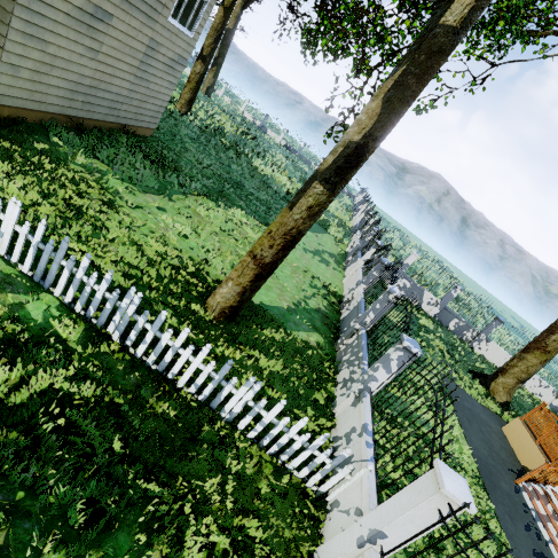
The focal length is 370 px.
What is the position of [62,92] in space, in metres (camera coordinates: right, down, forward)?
(-6.14, -5.25, 10.33)

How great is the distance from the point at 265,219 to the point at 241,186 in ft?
10.9

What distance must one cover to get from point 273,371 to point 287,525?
3036mm

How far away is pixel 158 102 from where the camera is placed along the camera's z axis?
15.0 m

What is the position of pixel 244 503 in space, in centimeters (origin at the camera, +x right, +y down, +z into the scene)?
(-49, 314, 490)

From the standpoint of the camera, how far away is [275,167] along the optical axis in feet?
96.0

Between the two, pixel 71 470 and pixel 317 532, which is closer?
pixel 71 470

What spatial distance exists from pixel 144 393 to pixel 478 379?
57.0 ft

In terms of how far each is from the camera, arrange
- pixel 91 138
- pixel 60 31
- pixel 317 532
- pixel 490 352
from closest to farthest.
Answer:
pixel 317 532 < pixel 60 31 < pixel 91 138 < pixel 490 352

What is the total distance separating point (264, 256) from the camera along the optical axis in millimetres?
7251

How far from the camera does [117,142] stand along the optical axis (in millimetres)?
12951

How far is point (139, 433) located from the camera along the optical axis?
4.84 meters

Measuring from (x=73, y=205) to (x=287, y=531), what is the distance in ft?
24.6

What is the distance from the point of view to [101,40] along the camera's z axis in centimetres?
1048

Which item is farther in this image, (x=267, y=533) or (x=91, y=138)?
(x=91, y=138)

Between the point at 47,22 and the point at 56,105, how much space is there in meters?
2.25

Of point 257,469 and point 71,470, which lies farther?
point 257,469

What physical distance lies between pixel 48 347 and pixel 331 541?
477 cm

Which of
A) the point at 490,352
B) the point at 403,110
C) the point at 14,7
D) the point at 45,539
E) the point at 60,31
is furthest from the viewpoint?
the point at 490,352

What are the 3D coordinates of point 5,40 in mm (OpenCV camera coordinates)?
(-6080, -5251, 8088)

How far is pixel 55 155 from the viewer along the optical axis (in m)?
9.30

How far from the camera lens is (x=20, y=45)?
8438 mm

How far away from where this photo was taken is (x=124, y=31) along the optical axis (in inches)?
435
